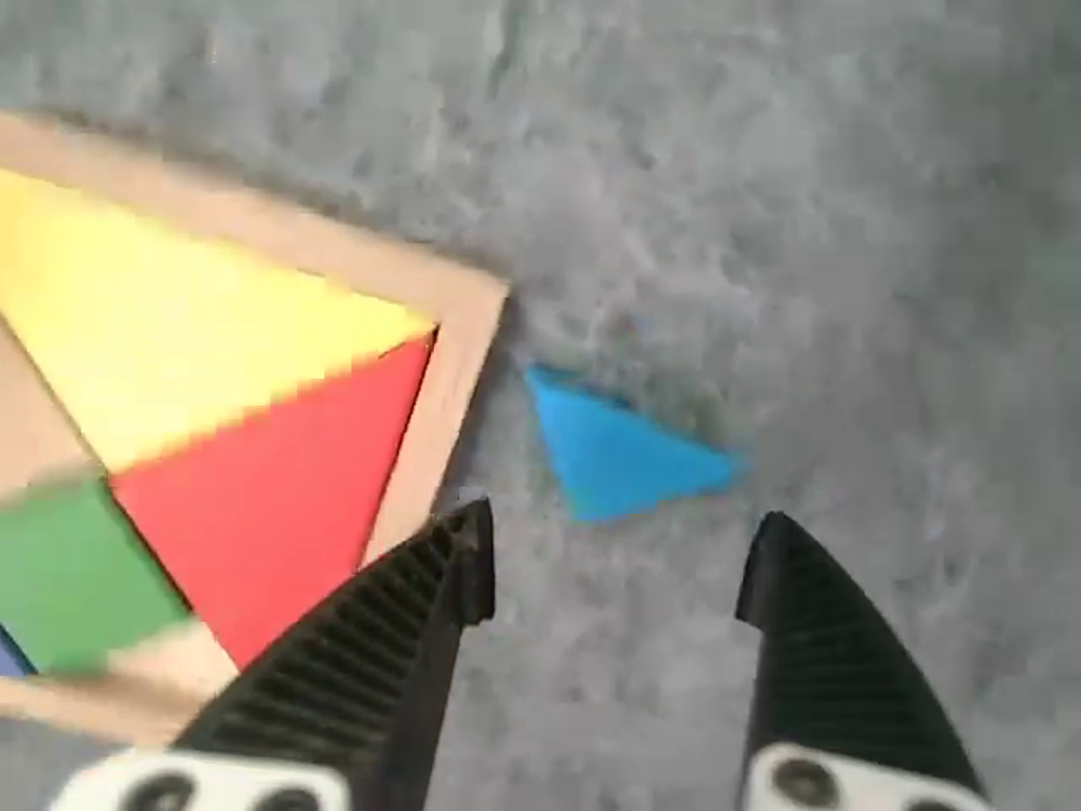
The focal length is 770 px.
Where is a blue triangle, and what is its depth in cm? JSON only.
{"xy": [622, 455], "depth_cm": 15.0}
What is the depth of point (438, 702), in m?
0.103
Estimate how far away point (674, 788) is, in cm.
18.6
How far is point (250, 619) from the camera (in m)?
0.153
